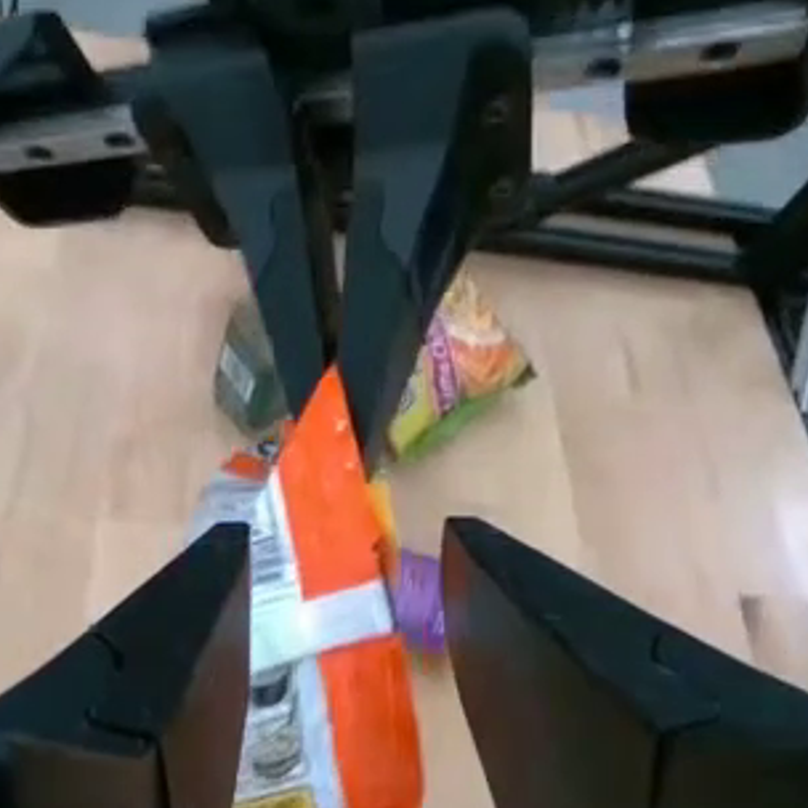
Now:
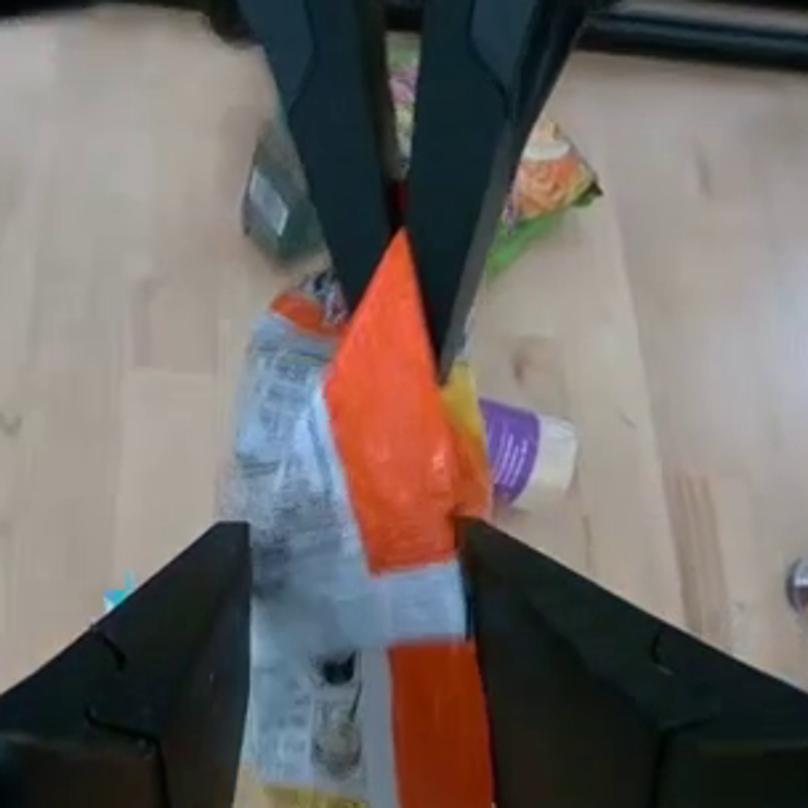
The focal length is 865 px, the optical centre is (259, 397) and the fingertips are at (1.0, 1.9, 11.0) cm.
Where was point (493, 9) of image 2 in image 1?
[395, 216]
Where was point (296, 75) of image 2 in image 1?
[260, 261]
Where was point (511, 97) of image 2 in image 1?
[411, 277]
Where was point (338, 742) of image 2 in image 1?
[277, 749]
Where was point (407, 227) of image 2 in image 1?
[338, 364]
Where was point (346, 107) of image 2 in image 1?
[297, 285]
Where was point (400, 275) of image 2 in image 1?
[333, 397]
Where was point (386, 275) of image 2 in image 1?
[322, 395]
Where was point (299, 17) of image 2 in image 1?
[264, 217]
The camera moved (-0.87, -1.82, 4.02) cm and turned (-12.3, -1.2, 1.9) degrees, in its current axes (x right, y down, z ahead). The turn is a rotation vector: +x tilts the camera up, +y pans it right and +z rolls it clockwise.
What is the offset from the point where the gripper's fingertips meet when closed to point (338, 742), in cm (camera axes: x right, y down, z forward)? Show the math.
Match in image 1: (277, 749)
Lens distortion: small
Without the rotation = (277, 749) rotated by (12.3, 1.2, -1.9) degrees = (302, 546)
Parallax in y = 546 - 742 = -196 px
Pixels from centre = 546 - 397 = 149 px
Depth = (focal length × move down - pixels from centre × move ahead) / parallax = (865 × (-1.82) - 149 × 4.02) / (-196) = (-1574.3 - 598.98) / (-196) = -2173.28 / (-196) = 11.1 cm
Right of the camera = (x - centre x) × depth / focal length = (338 - 259) × 11.1 / 865 = 1.0 cm
Down from the camera = (y - centre y) × depth / focal length = (742 - 397) × 11.1 / 865 = 4.4 cm
Offset = (right, down, depth) - fingertips = (1.0, 4.4, 11.1) - (1.0, 1.9, 11.0) = (0.0, 2.5, 0.1) cm
Between the fingers? no
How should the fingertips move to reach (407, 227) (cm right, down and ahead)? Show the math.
Match in image 1: (338, 364)
Lens distortion: small
Without the rotation = (338, 364) rotated by (12.3, 1.2, -1.9) degrees = (355, 170)
Parallax in y = 170 - 227 = -57 px
Pixels from centre = 170 - 397 = -227 px
Depth = (focal length × move down - pixels from centre × move ahead) / parallax = (865 × (-1.82) - (-227) × 4.02) / (-57) = (-1574.3 - (-912.54)) / (-57) = -661.76 / (-57) = 11.6 cm
Right of the camera = (x - centre x) × depth / focal length = (407 - 259) × 11.6 / 865 = 2.0 cm
Down from the camera = (y - centre y) × depth / focal length = (227 - 397) × 11.6 / 865 = -2.3 cm
Offset = (right, down, depth) - fingertips = (2.0, -2.3, 11.6) - (1.0, 1.9, 11.0) = (1.0, -4.2, 0.6) cm
Between the fingers? no
